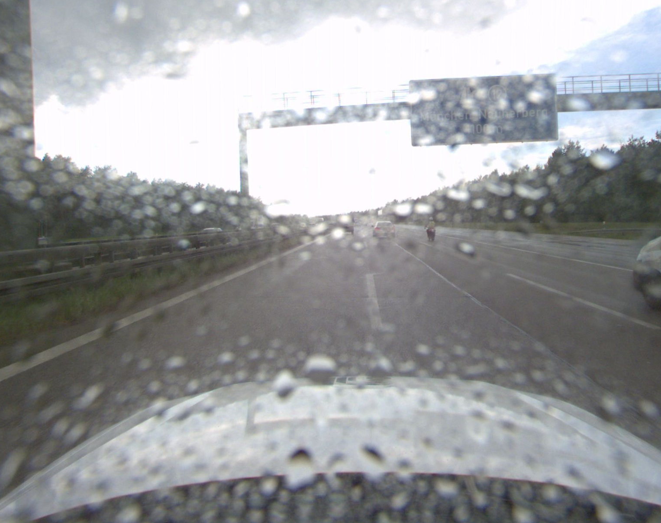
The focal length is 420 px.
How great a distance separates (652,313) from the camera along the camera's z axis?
261 inches

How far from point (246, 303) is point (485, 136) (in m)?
18.0

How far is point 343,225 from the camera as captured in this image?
149 ft

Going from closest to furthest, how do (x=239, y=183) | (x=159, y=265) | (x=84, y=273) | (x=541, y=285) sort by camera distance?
(x=84, y=273), (x=541, y=285), (x=159, y=265), (x=239, y=183)

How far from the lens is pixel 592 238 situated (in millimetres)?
31842

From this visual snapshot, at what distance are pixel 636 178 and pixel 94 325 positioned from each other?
165 ft

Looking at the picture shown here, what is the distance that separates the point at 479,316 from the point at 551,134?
61.3ft

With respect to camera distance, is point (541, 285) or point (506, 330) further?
point (541, 285)

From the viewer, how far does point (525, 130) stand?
69.1 feet

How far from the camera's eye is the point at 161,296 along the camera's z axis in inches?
372

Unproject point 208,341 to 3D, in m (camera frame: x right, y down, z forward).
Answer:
(-1.61, 1.03, 5.86)

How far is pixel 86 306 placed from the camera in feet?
24.1

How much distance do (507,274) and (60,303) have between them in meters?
10.4

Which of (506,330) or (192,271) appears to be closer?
(506,330)

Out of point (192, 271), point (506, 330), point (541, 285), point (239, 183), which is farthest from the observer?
point (239, 183)

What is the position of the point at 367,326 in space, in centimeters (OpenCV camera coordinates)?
(56, 92, 633)

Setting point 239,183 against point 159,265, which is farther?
point 239,183

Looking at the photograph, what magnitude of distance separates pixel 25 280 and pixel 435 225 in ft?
84.8

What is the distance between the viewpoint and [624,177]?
4379 centimetres

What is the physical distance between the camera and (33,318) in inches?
250

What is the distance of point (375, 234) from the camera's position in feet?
111

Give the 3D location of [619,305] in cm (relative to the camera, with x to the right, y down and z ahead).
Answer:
(510, 75, 725)

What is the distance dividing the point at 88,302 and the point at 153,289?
1.99 m
